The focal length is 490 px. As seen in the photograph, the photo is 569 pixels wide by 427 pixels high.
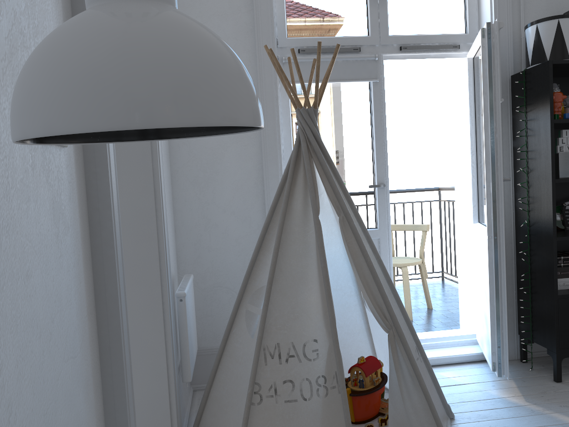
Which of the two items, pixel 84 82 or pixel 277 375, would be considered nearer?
pixel 84 82

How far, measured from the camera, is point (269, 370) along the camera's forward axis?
187cm

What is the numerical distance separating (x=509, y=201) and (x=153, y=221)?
2089mm

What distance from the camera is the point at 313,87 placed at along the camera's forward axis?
2.90 meters

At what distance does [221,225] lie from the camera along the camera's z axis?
275 centimetres

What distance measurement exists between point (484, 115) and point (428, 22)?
0.84 meters

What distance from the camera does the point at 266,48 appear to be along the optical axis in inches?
85.3

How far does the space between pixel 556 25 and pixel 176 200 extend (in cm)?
220

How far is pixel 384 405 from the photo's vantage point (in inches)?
92.6

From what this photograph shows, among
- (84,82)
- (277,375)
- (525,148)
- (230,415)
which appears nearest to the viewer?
(84,82)

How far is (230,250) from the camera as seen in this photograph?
9.07ft

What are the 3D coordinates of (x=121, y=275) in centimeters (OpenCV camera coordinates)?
(-38, 13, 114)

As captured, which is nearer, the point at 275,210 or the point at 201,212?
the point at 275,210

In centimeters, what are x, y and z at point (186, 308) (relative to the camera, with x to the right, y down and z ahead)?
(-42, 39, 214)

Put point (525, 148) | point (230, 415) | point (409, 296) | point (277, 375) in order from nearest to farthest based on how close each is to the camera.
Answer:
point (277, 375)
point (230, 415)
point (525, 148)
point (409, 296)

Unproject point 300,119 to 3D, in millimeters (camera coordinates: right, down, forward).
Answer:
(67, -415, 2093)

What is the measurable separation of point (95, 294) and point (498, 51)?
87.0 inches

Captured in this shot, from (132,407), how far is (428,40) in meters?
2.64

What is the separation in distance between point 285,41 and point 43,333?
7.99 feet

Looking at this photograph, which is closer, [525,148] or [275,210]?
[275,210]

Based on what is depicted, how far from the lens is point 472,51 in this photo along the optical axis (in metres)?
2.81

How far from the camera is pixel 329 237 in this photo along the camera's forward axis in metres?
2.29

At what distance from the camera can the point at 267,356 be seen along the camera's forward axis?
6.19 feet
